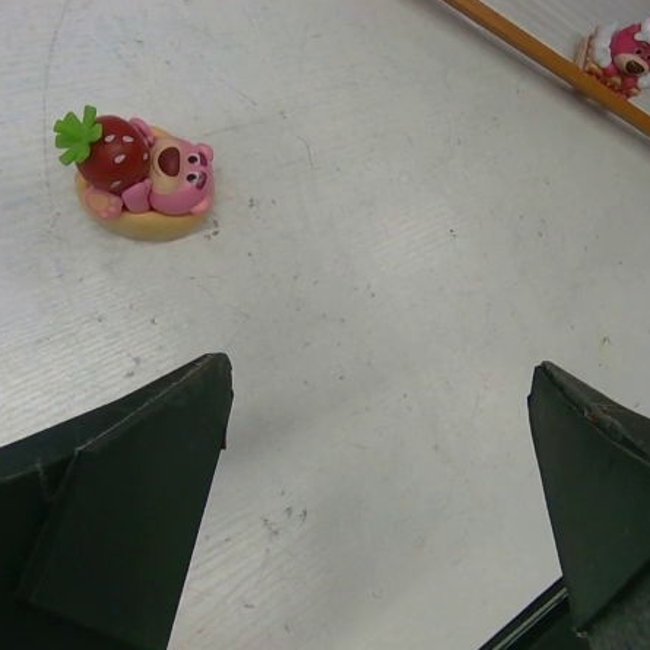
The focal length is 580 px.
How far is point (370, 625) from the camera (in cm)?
28.8
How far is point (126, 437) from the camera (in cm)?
9.2
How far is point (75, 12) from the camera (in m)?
0.286
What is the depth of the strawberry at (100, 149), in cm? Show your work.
True size ≈ 2.8 cm
Edges: (82, 174), (123, 119)
Size in pixels = √((123 - 82)² + (174 - 119)²) = 69 px
Distance from the camera = focal length × true size / size in pixels = 580 × 2.8 / 69 = 23.5 cm
